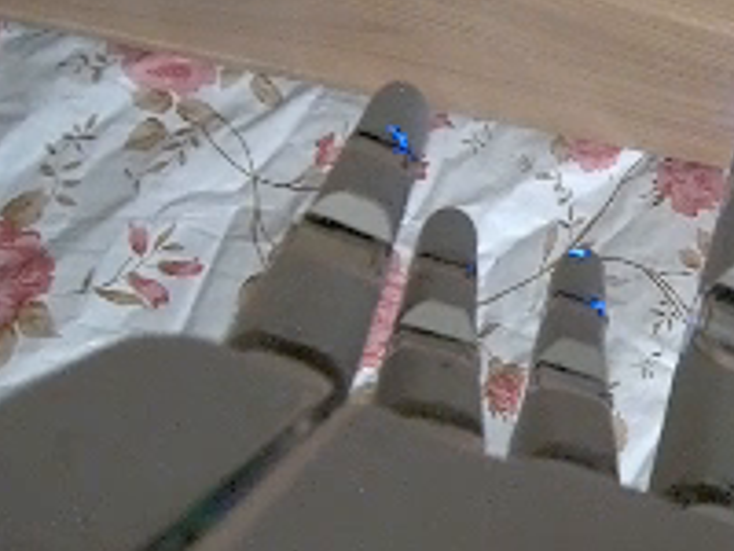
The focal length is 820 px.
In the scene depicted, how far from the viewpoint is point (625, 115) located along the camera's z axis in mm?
565

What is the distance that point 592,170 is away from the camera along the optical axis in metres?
0.612

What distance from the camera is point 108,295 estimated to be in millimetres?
580

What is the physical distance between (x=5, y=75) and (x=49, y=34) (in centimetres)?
3.3

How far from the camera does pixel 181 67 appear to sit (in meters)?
0.614

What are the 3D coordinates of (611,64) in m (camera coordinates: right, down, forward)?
(0.154, -0.127, 0.512)

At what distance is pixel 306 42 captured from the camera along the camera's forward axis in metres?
0.562

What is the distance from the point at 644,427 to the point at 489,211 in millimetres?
181

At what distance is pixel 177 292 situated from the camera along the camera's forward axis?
0.581 m

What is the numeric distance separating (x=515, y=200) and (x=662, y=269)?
4.68 inches

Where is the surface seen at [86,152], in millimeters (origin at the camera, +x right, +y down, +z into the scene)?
(-157, -71, 604)

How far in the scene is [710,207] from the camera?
1.973 ft

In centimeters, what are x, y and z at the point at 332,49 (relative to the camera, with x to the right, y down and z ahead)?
(-1.5, -13.3, 56.4)

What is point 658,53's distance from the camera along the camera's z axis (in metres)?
0.489

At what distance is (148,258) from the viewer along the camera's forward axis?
1.926 ft
